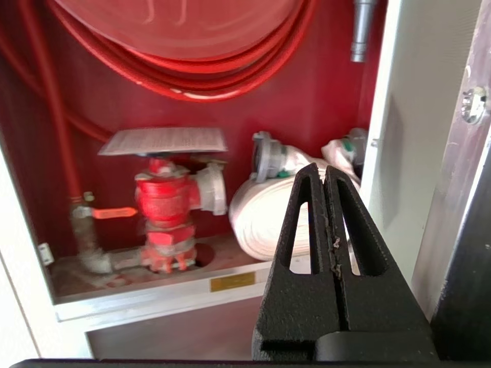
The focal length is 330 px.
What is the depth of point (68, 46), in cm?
55.4
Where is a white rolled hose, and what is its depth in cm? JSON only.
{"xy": [260, 214], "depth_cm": 68.2}
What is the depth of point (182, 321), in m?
0.683
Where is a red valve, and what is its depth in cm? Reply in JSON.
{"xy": [165, 201], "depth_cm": 60.9}
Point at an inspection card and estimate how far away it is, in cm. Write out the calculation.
Position in the image: (163, 140)
Edge pixels: (106, 143), (224, 138)
Size in the image = √((224 − 106)² + (143 − 138)²) = 118 px
Real size ≈ 19.5 cm
Distance from the camera = focal length × real size / size in the image = 330 × 19.5 / 118 = 54.5 cm
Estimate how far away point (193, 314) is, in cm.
68.6
